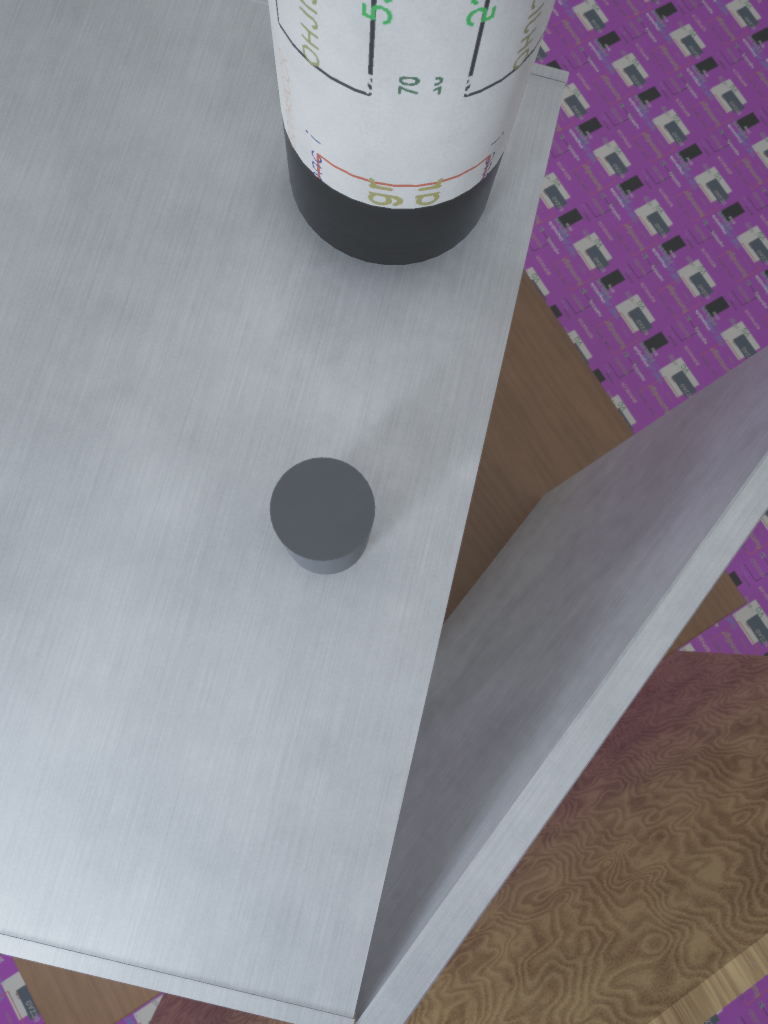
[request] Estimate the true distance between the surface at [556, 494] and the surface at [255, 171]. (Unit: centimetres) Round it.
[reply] 56
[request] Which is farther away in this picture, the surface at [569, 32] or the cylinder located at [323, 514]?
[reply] surface at [569, 32]
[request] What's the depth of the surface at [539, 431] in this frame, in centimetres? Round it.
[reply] 89
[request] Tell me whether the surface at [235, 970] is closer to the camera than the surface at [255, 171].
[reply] Yes
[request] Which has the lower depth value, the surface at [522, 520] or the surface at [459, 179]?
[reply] surface at [459, 179]
